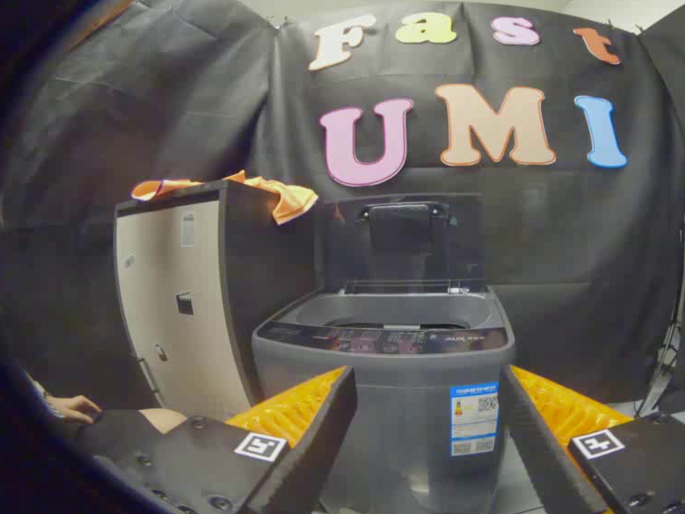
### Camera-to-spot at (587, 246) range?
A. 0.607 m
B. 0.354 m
A. 0.607 m

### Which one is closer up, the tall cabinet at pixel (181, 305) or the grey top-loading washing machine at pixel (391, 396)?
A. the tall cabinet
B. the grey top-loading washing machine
B. the grey top-loading washing machine

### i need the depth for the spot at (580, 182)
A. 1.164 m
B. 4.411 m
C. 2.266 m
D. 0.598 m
D. 0.598 m

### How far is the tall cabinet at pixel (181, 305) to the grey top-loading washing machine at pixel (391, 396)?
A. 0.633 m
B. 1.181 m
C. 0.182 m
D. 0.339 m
D. 0.339 m

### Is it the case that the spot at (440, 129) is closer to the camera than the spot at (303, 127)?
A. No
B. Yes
B. Yes

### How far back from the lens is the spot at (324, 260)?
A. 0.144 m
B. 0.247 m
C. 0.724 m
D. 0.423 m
C. 0.724 m

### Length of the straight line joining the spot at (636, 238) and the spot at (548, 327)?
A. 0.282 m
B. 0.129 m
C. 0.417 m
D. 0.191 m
C. 0.417 m

